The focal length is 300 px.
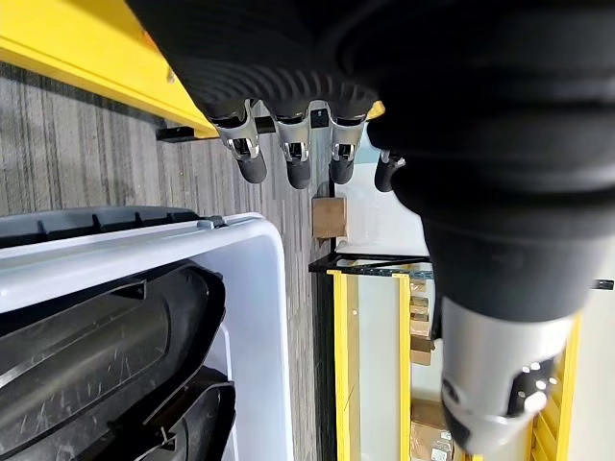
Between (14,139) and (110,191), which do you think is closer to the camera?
(14,139)

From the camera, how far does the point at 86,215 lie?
18.8 cm

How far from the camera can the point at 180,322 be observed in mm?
301

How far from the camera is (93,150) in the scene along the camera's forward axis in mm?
542

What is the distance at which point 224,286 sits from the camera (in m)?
0.35

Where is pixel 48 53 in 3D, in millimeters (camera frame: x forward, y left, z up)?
(352, 314, 230)

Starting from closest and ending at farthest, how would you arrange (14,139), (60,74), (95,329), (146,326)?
(95,329) → (146,326) → (60,74) → (14,139)

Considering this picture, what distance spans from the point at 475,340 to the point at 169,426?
0.887 ft

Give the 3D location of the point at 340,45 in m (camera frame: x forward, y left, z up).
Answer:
(0.056, -0.005, 0.038)

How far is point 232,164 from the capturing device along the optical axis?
90.3 cm

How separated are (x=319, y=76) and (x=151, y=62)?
54.9 cm

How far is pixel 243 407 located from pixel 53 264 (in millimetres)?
330

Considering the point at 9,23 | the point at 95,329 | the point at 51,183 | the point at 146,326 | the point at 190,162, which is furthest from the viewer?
the point at 190,162

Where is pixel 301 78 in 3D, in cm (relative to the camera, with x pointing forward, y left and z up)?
(7.4, 0.3, 4.1)

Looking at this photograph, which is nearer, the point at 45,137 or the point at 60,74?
the point at 60,74

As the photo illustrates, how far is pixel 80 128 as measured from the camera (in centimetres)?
52.1

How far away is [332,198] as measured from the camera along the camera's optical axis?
1.45 meters

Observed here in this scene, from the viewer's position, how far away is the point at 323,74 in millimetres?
71

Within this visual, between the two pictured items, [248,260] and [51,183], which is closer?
[248,260]

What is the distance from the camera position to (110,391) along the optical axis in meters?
0.23

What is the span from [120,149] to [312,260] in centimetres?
99.5

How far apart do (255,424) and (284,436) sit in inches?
1.66

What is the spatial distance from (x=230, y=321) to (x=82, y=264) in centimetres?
24.3
